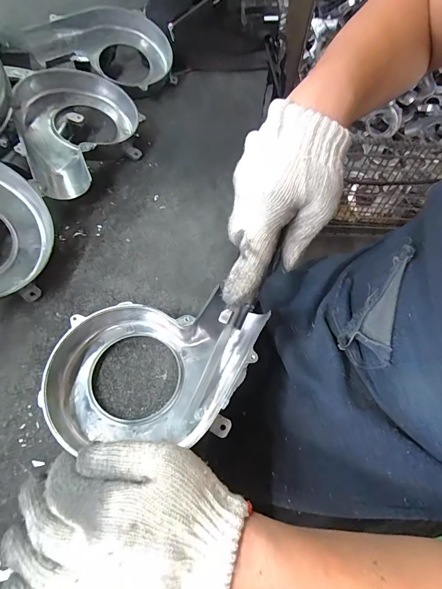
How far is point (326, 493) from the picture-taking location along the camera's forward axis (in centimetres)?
36.1

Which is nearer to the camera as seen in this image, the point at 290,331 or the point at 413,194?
the point at 290,331

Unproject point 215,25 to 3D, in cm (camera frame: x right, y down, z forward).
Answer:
(-0.8, -48.2, 59.6)

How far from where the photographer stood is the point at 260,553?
8.26 inches

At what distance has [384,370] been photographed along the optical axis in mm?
323

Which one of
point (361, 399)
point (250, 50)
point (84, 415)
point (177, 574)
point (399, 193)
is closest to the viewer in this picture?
point (177, 574)

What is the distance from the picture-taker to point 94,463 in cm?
23.1

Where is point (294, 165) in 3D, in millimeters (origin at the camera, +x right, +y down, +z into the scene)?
(58, -101, 259)

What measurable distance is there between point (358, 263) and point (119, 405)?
330 mm

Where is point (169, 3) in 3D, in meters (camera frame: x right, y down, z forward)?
(-0.088, -0.510, 0.584)

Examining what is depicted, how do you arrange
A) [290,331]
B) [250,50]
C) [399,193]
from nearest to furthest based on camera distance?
[290,331]
[250,50]
[399,193]

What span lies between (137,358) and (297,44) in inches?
32.51

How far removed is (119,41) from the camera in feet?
1.812

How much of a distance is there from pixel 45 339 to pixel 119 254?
0.399 ft

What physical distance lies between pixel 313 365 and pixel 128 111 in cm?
43.4

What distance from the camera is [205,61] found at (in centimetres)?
57.2

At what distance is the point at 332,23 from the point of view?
1.179 m

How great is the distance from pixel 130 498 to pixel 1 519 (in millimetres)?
130

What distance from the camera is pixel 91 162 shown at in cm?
44.4

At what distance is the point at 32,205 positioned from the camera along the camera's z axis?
1.195ft

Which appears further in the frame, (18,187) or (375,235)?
(375,235)

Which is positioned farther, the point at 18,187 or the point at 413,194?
the point at 413,194

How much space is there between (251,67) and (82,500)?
675 mm
